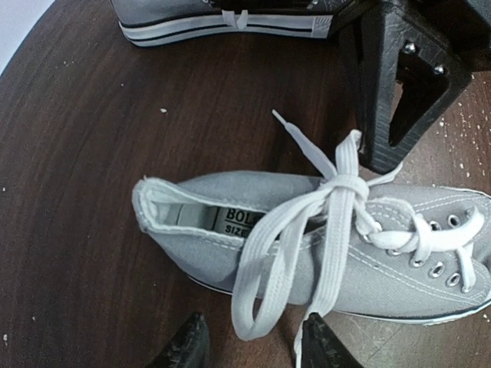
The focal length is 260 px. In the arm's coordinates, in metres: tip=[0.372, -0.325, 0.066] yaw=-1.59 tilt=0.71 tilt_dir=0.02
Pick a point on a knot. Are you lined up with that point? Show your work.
Knot: pixel (346, 185)
Where the gripper would land if it went straight down: (254, 325)
Gap right in the picture ≈ 0.036 m
Gap up in the picture ≈ 0.055 m
Picture right, in the arm's axes = (cos(yaw), sin(yaw)) = (cos(-1.59), sin(-1.59)) = (-0.019, -1.000)
Picture up, in the arm's axes = (-sin(yaw), cos(yaw)) = (1.000, -0.019)
Move = gap right · picture right + gap up · picture up = 0.036 · (-0.019, -1.000) + 0.055 · (1.000, -0.019) = (0.054, -0.037) m
Goal = tip + move = (0.372, -0.325) + (0.054, -0.037) = (0.426, -0.362) m
Distance to move = √(0.054² + (-0.037)²) = 0.065 m
Lined up (within 0.02 m)? 0.065 ≥ 0.02, so no
